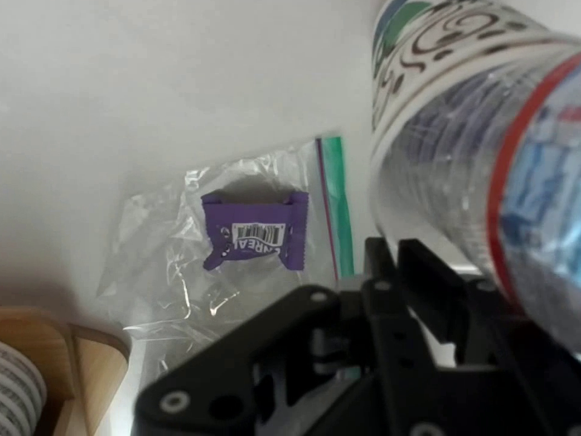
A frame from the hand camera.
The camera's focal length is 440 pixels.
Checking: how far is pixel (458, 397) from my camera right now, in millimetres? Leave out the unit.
85
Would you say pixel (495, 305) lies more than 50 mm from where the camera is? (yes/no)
Yes
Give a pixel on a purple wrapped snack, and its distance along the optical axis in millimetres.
(253, 234), 256 mm
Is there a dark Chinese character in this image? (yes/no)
No
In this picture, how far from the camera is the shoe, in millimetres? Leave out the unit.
No shoe visible
